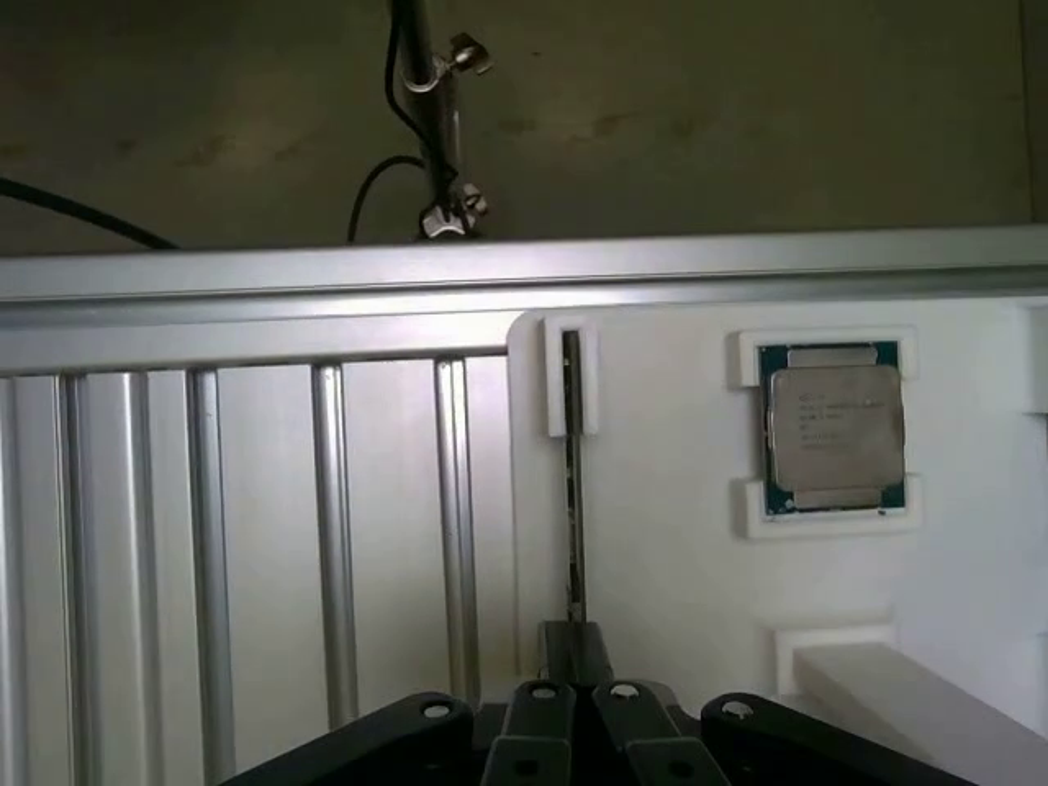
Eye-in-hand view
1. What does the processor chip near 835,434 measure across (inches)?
1.7 in.
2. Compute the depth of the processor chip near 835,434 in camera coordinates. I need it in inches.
7.8 in.
